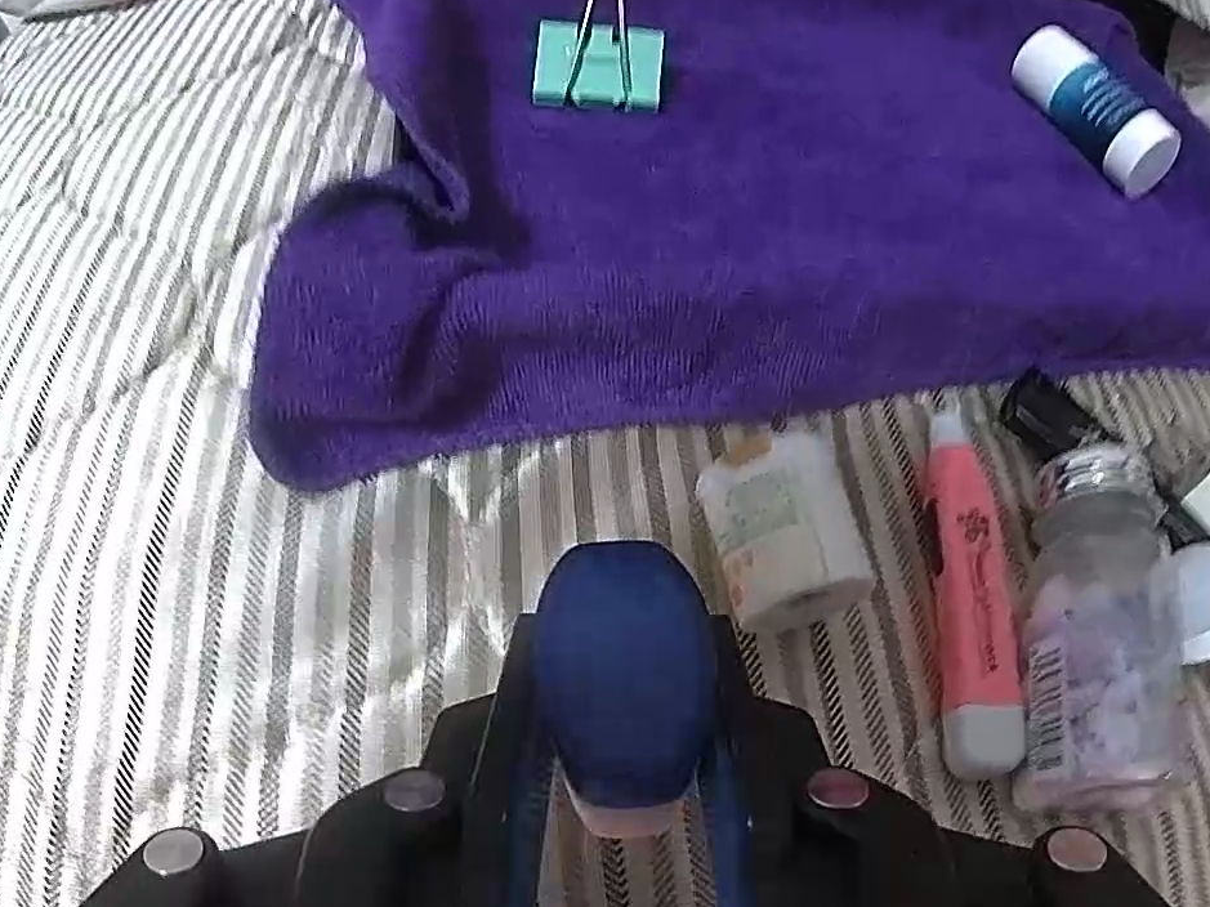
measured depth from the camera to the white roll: 14cm.
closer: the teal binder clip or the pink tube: The pink tube.
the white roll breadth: 3cm.
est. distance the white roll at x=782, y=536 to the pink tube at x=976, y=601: 5cm.
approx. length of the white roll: 4cm.
